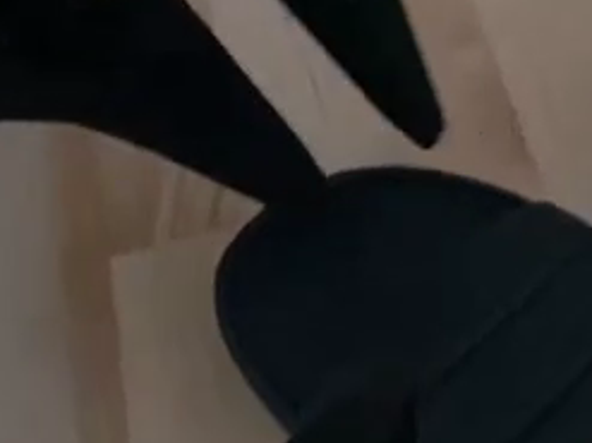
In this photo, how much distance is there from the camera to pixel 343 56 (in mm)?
154

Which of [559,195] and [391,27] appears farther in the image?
[559,195]

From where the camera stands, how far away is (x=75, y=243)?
0.852ft

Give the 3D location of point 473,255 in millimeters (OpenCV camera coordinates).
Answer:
(44, 8, 189)

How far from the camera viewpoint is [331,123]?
0.881 feet

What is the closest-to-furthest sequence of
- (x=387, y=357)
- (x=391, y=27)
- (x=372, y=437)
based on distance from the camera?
(x=372, y=437) → (x=391, y=27) → (x=387, y=357)

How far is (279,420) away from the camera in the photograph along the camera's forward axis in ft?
0.679

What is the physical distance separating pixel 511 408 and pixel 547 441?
11 mm

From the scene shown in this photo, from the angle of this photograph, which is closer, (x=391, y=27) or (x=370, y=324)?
(x=391, y=27)

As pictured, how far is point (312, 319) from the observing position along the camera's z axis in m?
0.203

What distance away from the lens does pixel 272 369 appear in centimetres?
20.4

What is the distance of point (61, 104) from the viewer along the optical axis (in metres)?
0.173

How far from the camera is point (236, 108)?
0.604 ft

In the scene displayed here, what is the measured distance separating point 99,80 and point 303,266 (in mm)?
73

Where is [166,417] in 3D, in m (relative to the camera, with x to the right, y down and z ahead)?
(-0.036, 0.056, 0.229)

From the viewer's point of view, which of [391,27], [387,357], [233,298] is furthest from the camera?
[233,298]

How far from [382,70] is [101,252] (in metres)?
0.134

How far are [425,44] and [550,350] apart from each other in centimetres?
14.6

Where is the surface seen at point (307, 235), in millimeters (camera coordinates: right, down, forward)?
(4, 4, 218)

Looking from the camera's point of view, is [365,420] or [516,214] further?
[516,214]

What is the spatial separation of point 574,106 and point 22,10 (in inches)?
6.87

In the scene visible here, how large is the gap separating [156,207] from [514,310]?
130 millimetres

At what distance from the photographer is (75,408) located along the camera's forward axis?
0.234 meters
